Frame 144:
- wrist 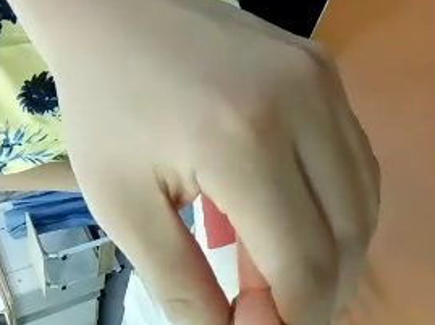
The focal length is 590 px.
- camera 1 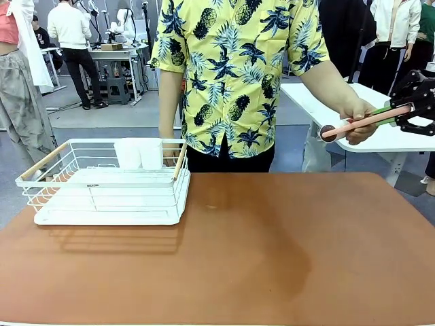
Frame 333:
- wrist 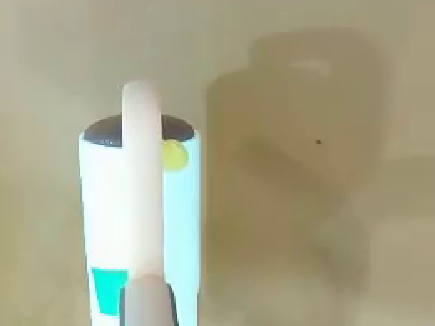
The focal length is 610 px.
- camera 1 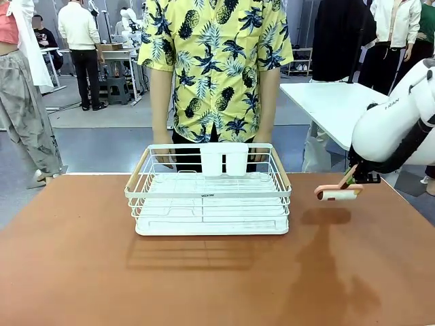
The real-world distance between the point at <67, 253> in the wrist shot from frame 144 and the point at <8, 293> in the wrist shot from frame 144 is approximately 2.6 ft.
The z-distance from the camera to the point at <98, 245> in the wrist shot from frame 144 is 14.6 ft.
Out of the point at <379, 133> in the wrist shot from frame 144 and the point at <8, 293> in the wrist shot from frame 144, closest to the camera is the point at <379, 133> in the wrist shot from frame 144.
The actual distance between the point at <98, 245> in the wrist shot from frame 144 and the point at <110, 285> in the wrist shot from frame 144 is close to 1.7 ft.
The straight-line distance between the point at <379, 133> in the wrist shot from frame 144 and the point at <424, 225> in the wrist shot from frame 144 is 0.3 ft.
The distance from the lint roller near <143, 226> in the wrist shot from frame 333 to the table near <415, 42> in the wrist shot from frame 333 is 0.4 ft.
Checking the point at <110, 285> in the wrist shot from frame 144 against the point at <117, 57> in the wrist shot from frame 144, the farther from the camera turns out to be the point at <110, 285> in the wrist shot from frame 144.
